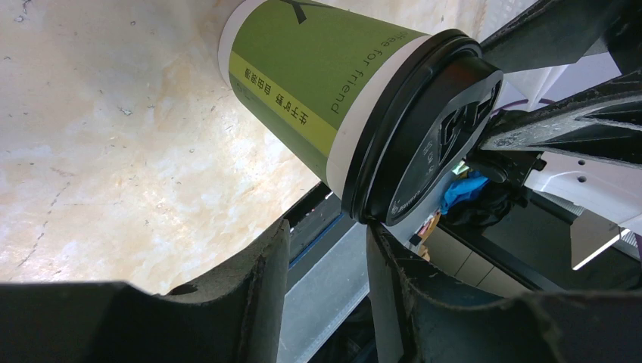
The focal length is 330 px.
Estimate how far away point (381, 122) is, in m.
0.111
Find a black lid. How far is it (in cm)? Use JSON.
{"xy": [433, 107], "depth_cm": 10.9}
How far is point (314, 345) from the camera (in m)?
0.727
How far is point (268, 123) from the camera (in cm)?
15.6
